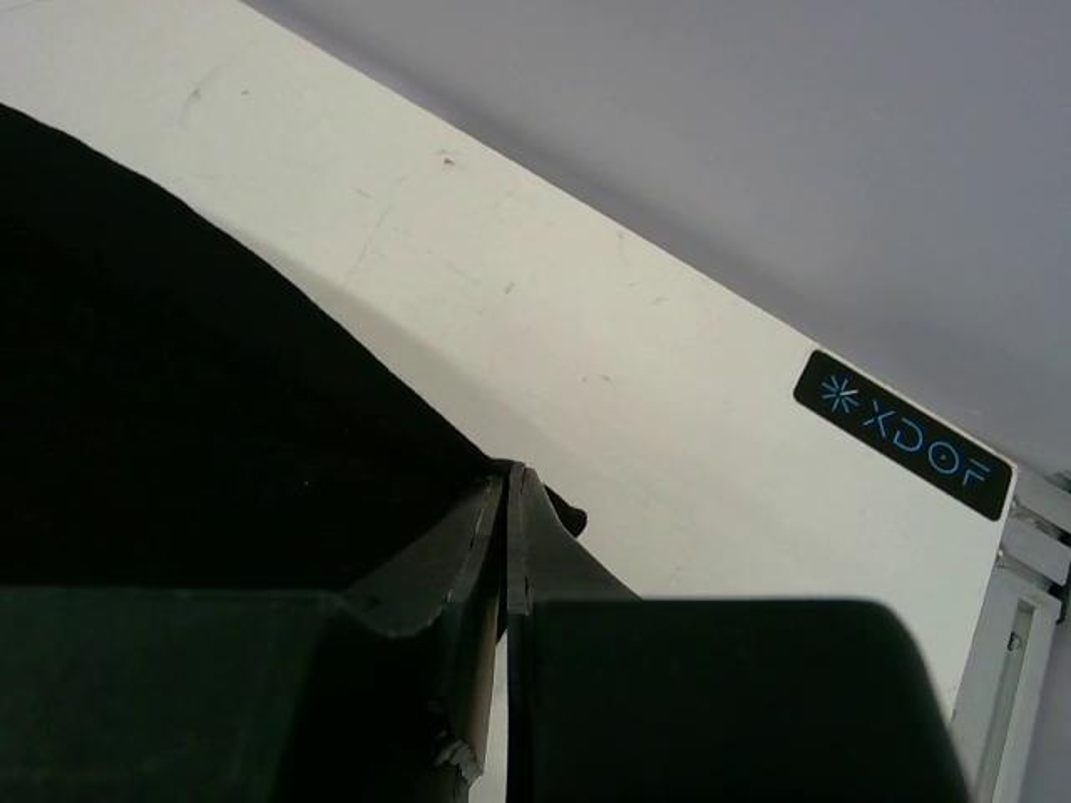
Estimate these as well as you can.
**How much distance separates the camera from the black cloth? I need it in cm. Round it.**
24 centimetres

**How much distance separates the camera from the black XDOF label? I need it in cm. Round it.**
32 centimetres

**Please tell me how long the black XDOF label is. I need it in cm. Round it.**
11 centimetres

